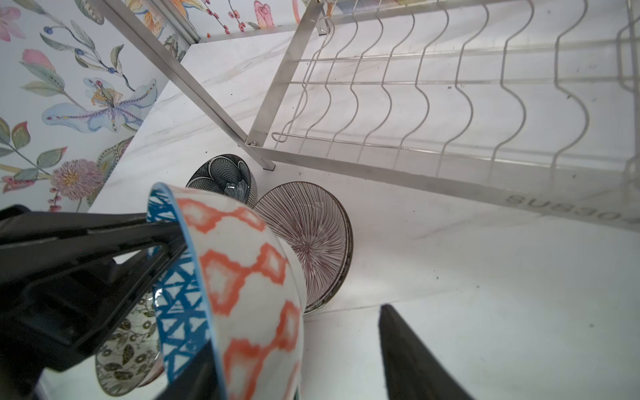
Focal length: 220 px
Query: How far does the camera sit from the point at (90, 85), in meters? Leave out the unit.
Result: 0.511
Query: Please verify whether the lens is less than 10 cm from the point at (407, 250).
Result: No
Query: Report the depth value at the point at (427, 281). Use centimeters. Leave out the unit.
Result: 21.3
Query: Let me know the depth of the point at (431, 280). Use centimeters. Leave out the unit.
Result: 21.2
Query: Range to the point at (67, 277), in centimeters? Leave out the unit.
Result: 11.6
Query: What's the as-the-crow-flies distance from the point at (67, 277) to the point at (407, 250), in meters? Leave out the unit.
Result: 0.253
